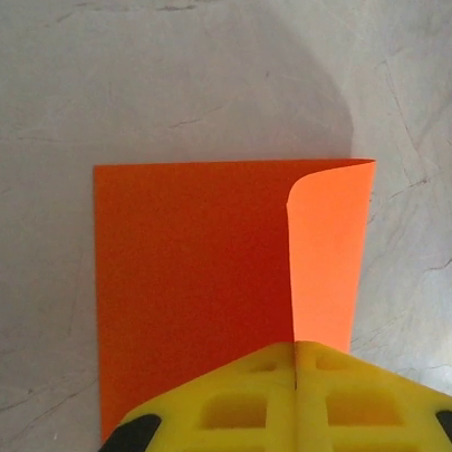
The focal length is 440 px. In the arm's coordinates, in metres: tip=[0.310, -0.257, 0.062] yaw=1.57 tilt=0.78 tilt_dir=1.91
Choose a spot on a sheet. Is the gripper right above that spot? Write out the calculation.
Sheet: at (192, 276)
Going straight down, the gripper lands at: (205, 311)
Offset right in the image ≈ -0.002 m
Offset up in the image ≈ 0.010 m
Image right, in the arm's axes = (cos(yaw), sin(yaw)) = (cos(1.57), sin(1.57)) = (0.001, 1.000)
Image up, in the arm's axes = (-sin(yaw), cos(yaw)) = (-1.000, 0.001)
Move = offset right * image right + offset up * image up = -0.002 * (0.001, 1.000) + 0.010 * (-1.000, 0.001) = (-0.010, -0.002) m
Goal = tip + move = (0.310, -0.257) + (-0.010, -0.002) = (0.300, -0.259) m
Length of the move = sqrt((-0.010)^2 + (-0.002)^2) = 0.010 m
Lined up (within 0.02 m)? 0.010 < 0.02, so yes
